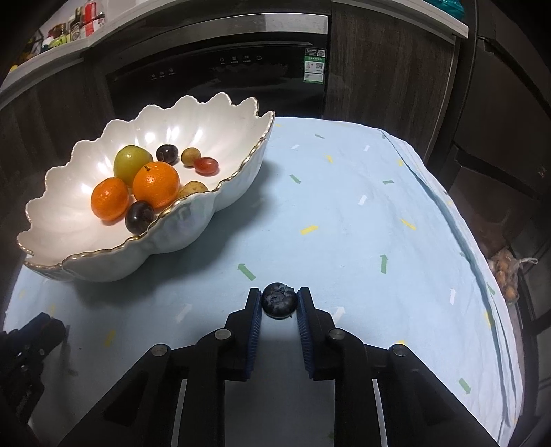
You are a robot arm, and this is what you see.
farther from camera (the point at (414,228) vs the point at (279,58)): The point at (279,58)
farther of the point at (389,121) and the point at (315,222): The point at (389,121)
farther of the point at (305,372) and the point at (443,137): The point at (443,137)
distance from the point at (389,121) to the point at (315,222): 45 centimetres
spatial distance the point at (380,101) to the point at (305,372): 54 centimetres
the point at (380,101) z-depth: 38 centimetres
